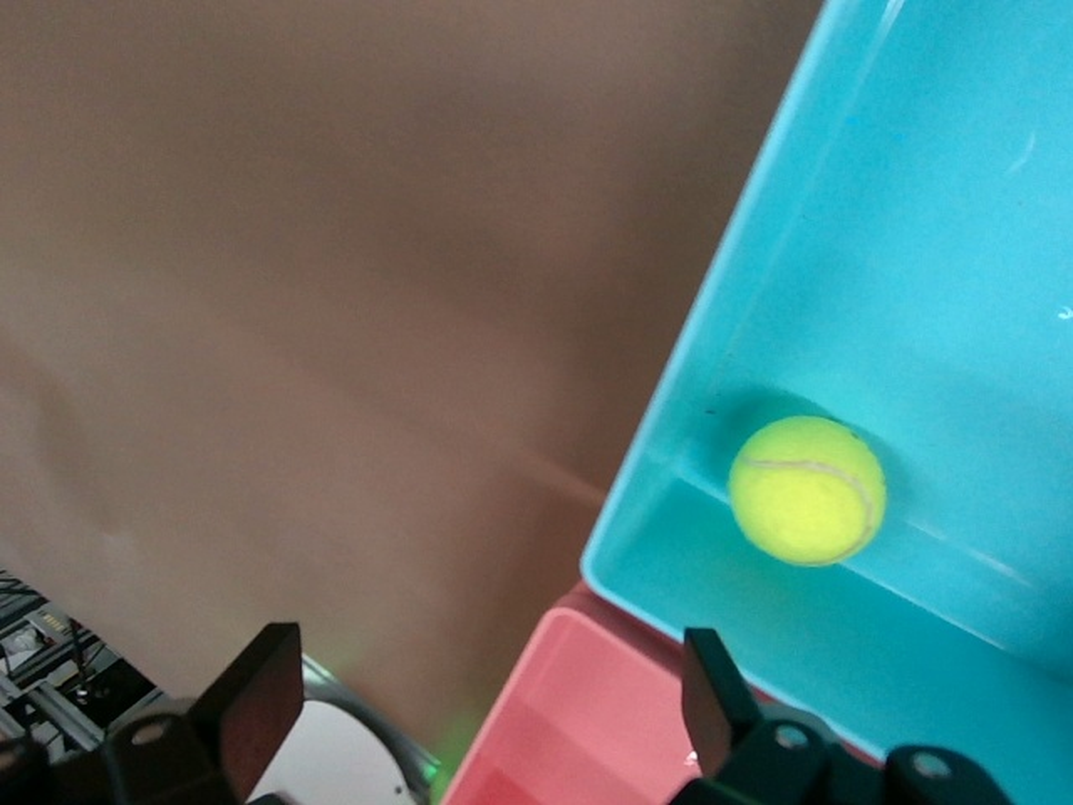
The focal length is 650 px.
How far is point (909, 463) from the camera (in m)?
0.322
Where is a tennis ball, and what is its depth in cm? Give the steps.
Position in the image: (807, 478)
Edge pixels: (730, 490), (884, 490)
Size in the image = 884 - 730 = 154 px
Real size: about 7.1 cm
Depth = focal length * real size / size in the image = 650 * 7.1 / 154 = 30.0 cm
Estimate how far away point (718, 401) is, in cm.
34.5
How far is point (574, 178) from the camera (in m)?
0.331
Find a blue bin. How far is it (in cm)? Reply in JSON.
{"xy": [889, 289], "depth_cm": 29.5}
